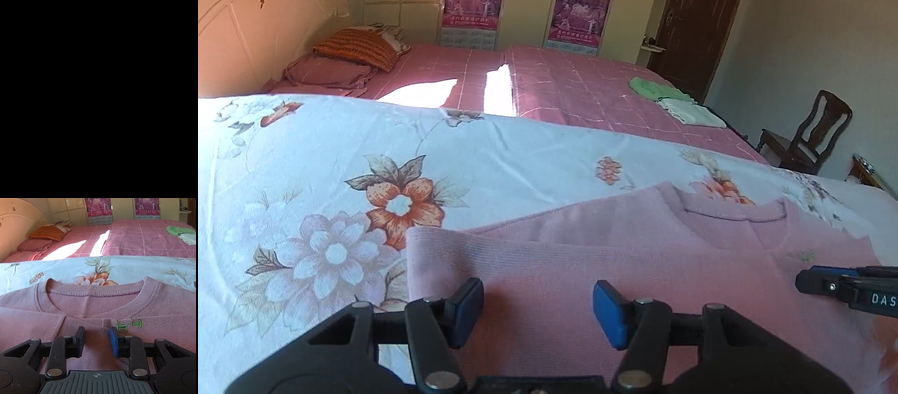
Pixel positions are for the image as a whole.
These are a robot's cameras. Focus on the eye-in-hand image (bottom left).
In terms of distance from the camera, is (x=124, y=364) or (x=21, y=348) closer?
(x=21, y=348)

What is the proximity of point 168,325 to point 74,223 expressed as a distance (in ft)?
7.877

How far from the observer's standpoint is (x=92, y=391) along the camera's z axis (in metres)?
0.048

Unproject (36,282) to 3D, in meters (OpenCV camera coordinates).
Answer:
(-0.125, -0.028, 0.279)

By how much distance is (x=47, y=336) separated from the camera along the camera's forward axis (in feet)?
0.538

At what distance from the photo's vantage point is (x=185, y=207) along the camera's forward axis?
6.323ft

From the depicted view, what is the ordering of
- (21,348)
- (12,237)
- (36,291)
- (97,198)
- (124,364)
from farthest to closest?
(97,198)
(12,237)
(36,291)
(124,364)
(21,348)

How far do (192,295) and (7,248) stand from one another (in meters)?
1.567

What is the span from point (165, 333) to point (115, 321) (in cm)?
6.3

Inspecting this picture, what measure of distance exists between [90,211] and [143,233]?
1311mm

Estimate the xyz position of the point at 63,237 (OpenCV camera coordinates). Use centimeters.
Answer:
(-39.3, -65.9, 152.2)

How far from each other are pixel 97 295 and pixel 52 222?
7.674ft

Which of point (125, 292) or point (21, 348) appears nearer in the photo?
point (21, 348)

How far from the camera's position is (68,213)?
205.0 cm

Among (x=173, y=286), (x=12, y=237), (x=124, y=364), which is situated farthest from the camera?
(x=12, y=237)

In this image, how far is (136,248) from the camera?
88.4 centimetres

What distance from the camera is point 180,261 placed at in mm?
260

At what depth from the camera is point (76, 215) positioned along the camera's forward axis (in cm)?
206.7

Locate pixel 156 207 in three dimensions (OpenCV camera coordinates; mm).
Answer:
(889, -1349, 1791)

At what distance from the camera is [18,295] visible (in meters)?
0.248

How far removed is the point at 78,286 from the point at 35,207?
6.710ft

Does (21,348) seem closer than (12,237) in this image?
Yes

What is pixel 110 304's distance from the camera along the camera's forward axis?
0.662 feet
